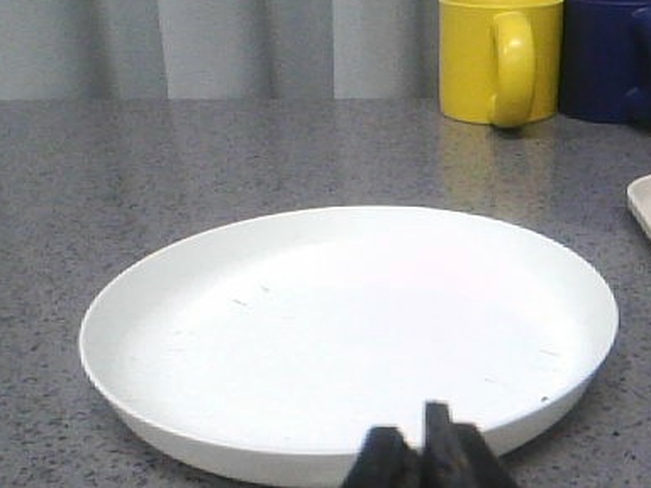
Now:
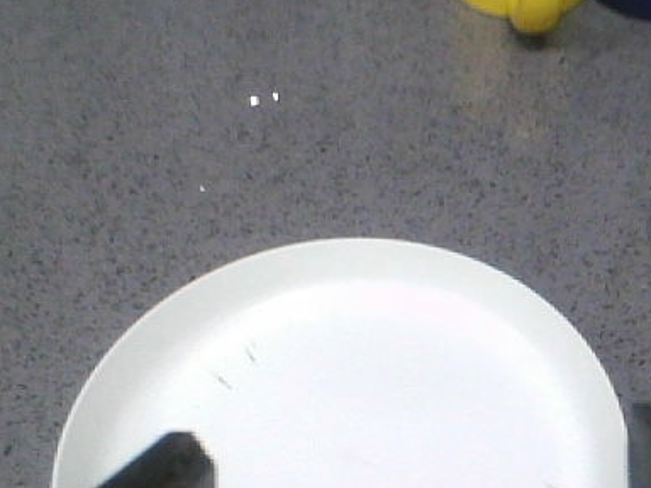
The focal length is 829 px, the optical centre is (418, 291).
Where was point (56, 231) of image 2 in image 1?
[89, 230]
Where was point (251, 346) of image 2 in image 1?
[264, 284]
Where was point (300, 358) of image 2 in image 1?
[309, 292]
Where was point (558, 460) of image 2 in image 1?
[552, 339]
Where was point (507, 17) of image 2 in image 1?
[490, 122]
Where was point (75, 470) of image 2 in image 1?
[97, 327]
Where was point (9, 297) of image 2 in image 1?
[41, 264]
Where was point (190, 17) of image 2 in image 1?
[216, 129]
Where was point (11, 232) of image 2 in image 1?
[47, 232]
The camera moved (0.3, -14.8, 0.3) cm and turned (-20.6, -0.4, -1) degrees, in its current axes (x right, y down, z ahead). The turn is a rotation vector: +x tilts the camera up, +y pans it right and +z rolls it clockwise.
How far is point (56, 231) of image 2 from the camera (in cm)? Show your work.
In image 1: (89, 230)
Lens distortion: small
With the camera's turn undone = (89, 230) rotated by (20.6, 0.4, 1) degrees = (67, -98)
Shift in y = -98 - 231 = -329 px
Pixels from centre = -98 - 291 = -389 px
Depth = (focal length · move down - pixels from centre · move ahead) / shift = (829 · (-14.8) - (-389) · 0.3) / (-329) = (-12269.2 - (-116.7)) / (-329) = -12152.5 / (-329) = 36.9 cm
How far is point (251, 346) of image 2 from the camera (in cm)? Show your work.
In image 1: (264, 284)
Lens distortion: small
With the camera's turn undone = (264, 284) rotated by (20.6, 0.4, 1) degrees = (262, -31)
Shift in y = -31 - 346 = -377 px
Pixels from centre = -31 - 291 = -322 px
Depth = (focal length · move down - pixels from centre · move ahead) / shift = (829 · (-14.8) - (-322) · 0.3) / (-377) = (-12269.2 - (-96.6)) / (-377) = -12172.6 / (-377) = 32.3 cm
